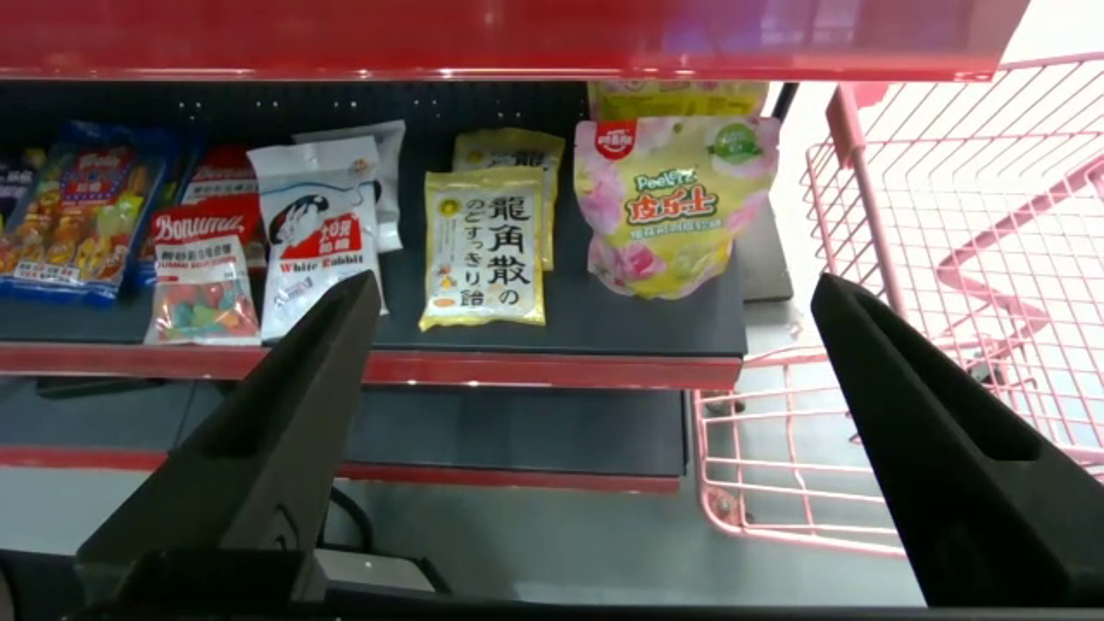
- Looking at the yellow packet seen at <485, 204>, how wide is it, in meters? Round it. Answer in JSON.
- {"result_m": 0.12}
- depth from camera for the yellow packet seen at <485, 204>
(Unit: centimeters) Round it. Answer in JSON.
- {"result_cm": 62}
